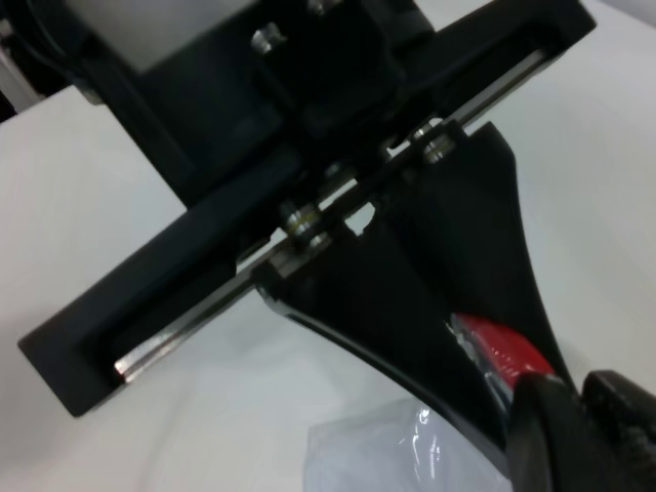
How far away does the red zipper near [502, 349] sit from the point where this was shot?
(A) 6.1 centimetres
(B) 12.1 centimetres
B
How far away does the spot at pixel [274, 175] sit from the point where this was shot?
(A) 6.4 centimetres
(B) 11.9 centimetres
B
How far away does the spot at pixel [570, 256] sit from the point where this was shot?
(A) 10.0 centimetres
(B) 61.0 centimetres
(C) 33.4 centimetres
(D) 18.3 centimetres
C
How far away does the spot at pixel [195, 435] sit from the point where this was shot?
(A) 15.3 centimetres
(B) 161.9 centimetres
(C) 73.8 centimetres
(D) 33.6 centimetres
D
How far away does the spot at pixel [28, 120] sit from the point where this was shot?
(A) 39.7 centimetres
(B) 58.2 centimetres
B
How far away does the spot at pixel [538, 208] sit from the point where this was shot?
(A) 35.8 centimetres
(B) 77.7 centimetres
A
